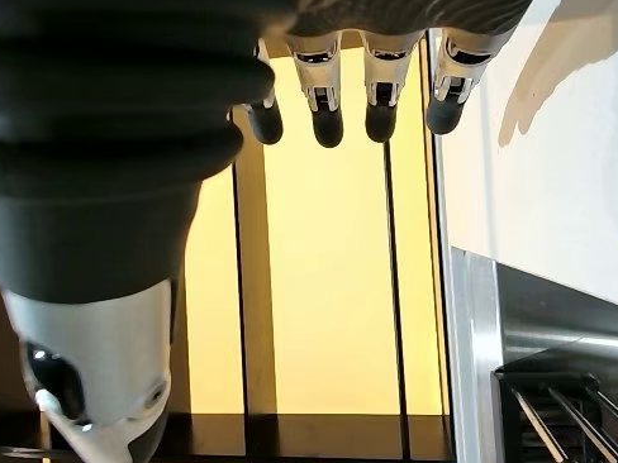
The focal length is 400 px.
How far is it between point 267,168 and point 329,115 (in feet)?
1.980

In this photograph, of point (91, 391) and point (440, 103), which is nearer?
point (91, 391)

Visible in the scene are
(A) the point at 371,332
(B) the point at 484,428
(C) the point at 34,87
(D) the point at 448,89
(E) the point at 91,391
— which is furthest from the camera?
(A) the point at 371,332

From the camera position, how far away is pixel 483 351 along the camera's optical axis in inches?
17.62

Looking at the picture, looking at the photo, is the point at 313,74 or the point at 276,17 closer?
the point at 276,17

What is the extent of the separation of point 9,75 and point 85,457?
0.070 metres

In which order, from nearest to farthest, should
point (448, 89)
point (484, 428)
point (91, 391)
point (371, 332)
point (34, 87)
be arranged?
point (34, 87)
point (91, 391)
point (448, 89)
point (484, 428)
point (371, 332)

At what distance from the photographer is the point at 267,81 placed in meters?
0.070

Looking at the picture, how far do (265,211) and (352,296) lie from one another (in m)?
0.230

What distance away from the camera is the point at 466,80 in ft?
0.428

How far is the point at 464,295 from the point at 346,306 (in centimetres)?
29.6

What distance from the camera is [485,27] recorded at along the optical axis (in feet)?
0.302

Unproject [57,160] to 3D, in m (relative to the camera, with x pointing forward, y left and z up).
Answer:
(0.052, 0.031, 0.009)

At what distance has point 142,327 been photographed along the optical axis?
69 millimetres

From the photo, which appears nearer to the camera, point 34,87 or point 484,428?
point 34,87

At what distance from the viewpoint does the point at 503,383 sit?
390 millimetres

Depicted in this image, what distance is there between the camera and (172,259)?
6.9cm

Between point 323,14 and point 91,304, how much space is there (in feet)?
0.238

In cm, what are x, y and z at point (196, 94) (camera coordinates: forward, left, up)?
(5.7, 1.6, 1.9)

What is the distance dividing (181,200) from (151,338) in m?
0.026

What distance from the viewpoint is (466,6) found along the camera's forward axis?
8.4 cm

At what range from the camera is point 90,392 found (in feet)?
0.227

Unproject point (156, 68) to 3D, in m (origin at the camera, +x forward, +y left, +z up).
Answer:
(0.053, 0.019, 0.020)
